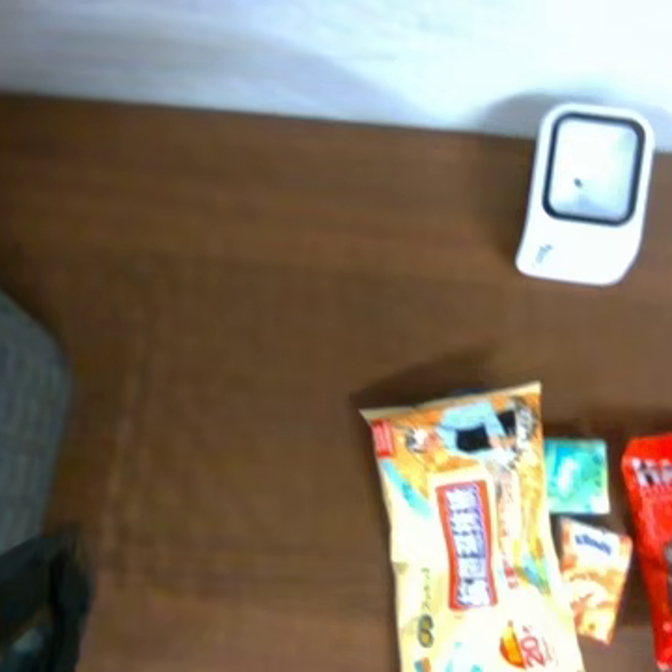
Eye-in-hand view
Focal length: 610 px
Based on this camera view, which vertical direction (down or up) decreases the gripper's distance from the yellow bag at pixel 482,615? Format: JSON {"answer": "down"}
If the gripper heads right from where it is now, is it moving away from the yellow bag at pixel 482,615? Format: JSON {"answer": false}
